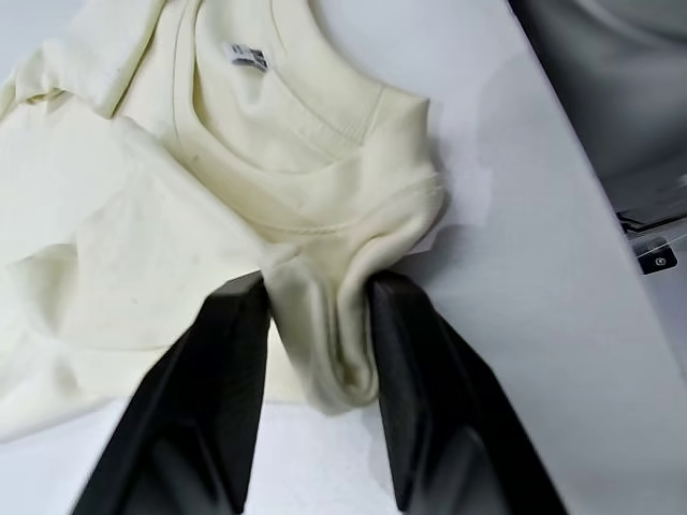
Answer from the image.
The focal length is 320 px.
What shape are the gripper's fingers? They are long and tapered, getting narrower toward their tips.
camera to the surface at <136, 251> distance pls 15.3 centimeters from the camera.
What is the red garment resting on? It's cream, not red, and rests on a white surface.
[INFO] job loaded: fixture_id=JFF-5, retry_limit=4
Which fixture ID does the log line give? JFF-5
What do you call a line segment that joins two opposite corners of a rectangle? It is called a diagonal.
Of the surface at <83, 370> and the surface at <308, 293>, which is a longer way from the camera? The farther one is the surface at <83, 370>.
ok so the surface at <373, 194> and the T-shirt at <162, 205>, which one is further away from the camera in this shot That would be the T-shirt at <162, 205>.
please estimate depth for the surface at <410, 118> 9.9 centimeters from the camera.
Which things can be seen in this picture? A pale garment with a small label, a white tabletop, two dark gripper fingers, and some grey and black items beyond the table's edge.
